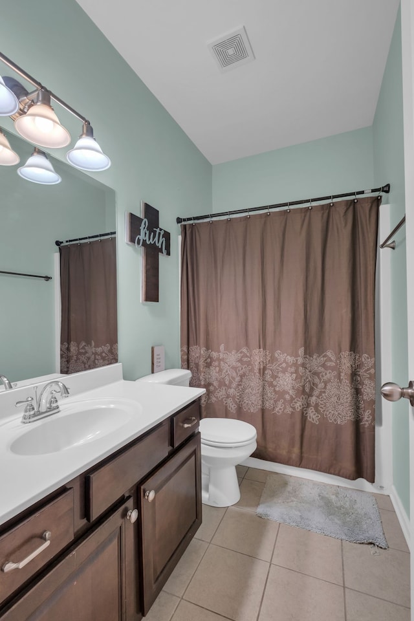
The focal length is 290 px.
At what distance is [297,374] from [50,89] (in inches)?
82.3

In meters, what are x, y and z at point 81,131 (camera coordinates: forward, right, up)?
(1.38, -0.61, 0.87)

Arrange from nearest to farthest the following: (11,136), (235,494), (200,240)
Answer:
(11,136)
(235,494)
(200,240)

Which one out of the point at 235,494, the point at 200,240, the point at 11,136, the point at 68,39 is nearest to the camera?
the point at 11,136

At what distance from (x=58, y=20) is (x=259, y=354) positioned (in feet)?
6.96

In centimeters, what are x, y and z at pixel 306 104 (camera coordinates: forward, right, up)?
(204, 72, 147)

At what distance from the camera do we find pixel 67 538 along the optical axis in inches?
28.0

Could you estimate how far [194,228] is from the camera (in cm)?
228

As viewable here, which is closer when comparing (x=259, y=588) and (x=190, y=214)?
(x=259, y=588)

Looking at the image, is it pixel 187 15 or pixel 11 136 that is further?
pixel 187 15

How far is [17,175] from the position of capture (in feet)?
3.66

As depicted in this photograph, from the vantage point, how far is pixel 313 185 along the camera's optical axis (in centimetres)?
244

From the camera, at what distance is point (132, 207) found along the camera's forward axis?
1771mm

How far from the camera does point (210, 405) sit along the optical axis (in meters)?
2.26

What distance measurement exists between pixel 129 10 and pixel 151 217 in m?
1.01

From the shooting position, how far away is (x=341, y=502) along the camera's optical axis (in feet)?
5.76

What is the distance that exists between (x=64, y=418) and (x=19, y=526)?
0.51 m

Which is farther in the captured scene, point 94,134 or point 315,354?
point 315,354

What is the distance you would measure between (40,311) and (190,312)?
1247 mm

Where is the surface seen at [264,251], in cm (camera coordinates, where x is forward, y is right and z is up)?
(212, 43, 44)

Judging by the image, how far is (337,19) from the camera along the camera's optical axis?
1476mm

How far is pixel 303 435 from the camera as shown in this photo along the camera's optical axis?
2.01 m

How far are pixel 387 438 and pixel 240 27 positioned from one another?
2.56m
